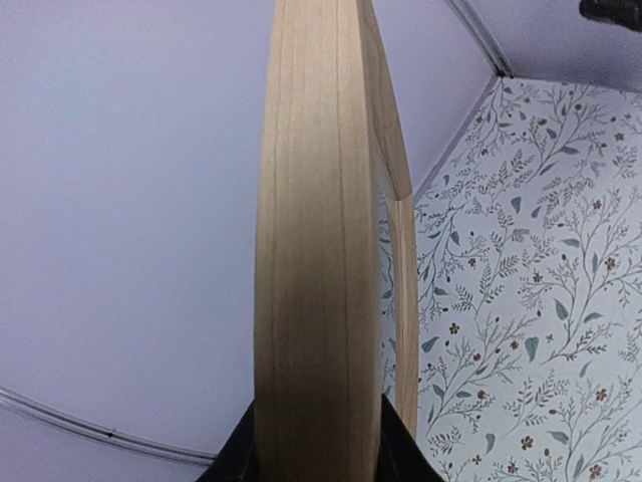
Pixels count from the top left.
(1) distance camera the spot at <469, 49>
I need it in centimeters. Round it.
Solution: About 61 cm.
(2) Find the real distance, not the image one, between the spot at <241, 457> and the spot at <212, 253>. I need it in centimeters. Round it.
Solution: Close to 52 cm.
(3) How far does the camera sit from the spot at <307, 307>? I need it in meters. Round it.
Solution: Looks like 0.07 m.
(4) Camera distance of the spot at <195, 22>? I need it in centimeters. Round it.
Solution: Looks like 42 cm.
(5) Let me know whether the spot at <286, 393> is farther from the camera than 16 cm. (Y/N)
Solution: N
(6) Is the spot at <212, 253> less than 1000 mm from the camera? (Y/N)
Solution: Y
